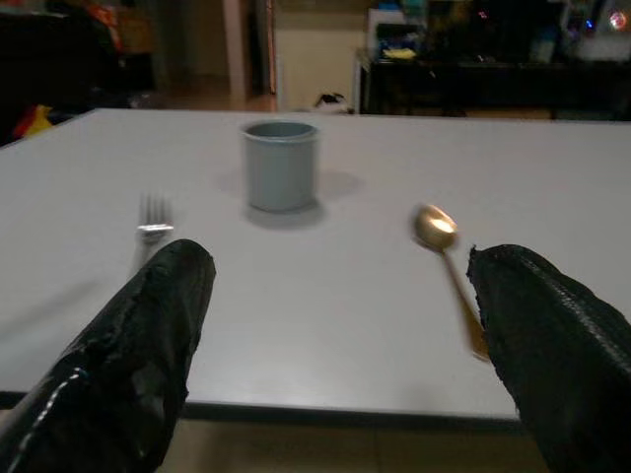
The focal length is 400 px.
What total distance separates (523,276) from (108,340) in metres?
0.08

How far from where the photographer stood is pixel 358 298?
0.990ft

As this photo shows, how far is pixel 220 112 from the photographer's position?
0.78 meters

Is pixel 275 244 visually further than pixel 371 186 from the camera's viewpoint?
No

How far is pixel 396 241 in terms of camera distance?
370mm

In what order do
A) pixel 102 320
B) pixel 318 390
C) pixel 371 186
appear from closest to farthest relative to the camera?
1. pixel 102 320
2. pixel 318 390
3. pixel 371 186

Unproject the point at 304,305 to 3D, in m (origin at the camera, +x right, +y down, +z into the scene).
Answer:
(-0.007, 0.054, 0.292)

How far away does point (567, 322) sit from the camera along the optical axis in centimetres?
6.8

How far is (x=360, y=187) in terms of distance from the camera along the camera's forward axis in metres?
0.47

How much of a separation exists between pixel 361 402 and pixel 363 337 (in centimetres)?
5.0

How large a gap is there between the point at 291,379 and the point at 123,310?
7.41 inches

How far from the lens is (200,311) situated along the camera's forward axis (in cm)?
9.3

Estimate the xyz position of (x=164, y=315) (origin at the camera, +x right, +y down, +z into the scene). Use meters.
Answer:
(-0.027, 0.015, 0.072)

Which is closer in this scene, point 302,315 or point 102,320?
point 102,320

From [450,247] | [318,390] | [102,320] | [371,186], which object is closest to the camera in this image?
[102,320]

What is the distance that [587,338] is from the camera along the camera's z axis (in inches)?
2.52

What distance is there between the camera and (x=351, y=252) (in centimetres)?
35.4

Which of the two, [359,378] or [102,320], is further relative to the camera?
[359,378]

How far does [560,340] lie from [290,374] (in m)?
0.19

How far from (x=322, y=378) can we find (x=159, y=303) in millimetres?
186

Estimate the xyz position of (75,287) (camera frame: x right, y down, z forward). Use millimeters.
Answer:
(-179, 41, 299)

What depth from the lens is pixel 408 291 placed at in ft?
1.02

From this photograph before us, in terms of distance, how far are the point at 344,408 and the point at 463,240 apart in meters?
0.21
